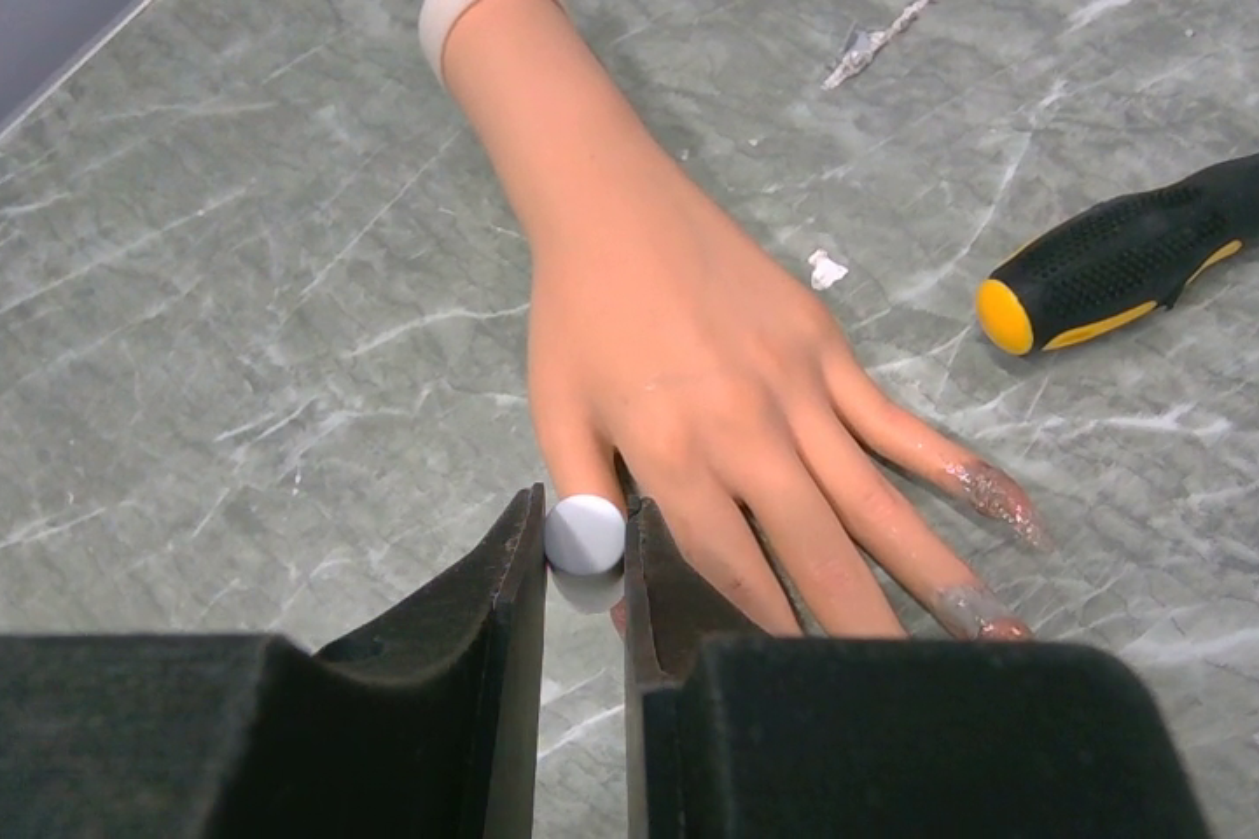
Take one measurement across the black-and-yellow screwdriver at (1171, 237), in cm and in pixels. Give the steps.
Real size ≈ 2.4 cm
Opposite edges: (1152, 191), (1189, 282)
Size in pixels = √((1189 - 1152)² + (282 - 191)²) = 98 px
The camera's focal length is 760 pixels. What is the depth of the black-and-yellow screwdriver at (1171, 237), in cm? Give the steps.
Distance = focal length × real size / size in pixels = 760 × 2.4 / 98 = 18.6 cm
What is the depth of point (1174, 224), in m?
0.177
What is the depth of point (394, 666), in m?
0.067
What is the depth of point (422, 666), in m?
0.067
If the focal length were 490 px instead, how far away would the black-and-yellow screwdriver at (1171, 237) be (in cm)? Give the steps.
Distance = focal length × real size / size in pixels = 490 × 2.4 / 98 = 12.0 cm
